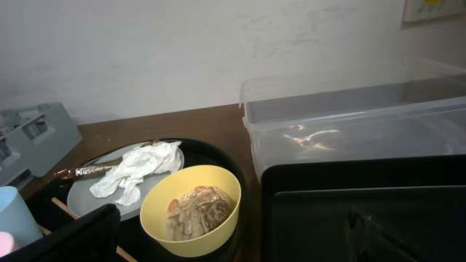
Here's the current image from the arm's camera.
Input: Would a small pan to the left move the plate seen at <84, 203> closer to the edge of the picture?
Output: no
Input: Is the strip of image to the left of the thin wooden chopstick seen at <59, 203> wider than the strip to its right?
Output: no
